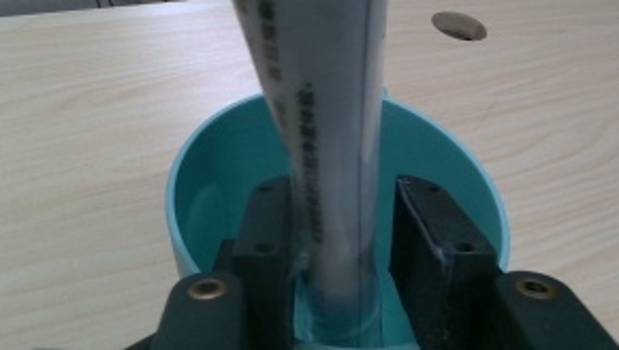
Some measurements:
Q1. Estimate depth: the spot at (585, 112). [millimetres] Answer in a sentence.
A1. From where the picture was taken, the spot at (585, 112) is about 338 mm away.

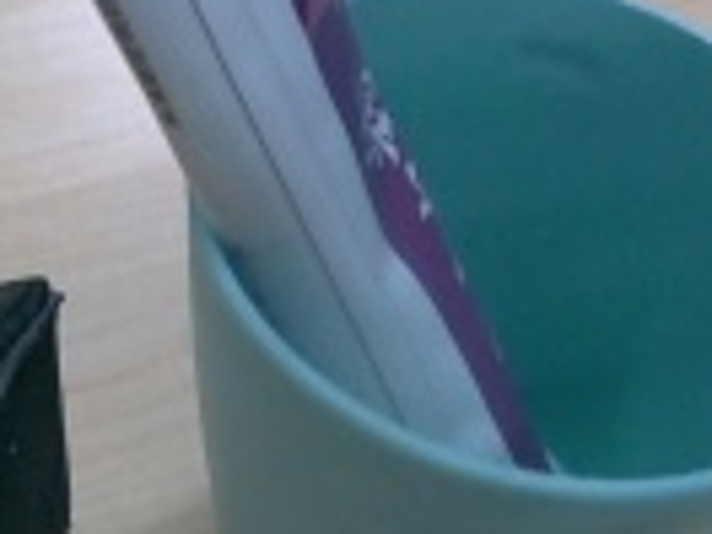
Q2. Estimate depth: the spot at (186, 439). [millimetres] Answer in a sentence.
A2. From where the picture was taken, the spot at (186, 439) is about 229 mm away.

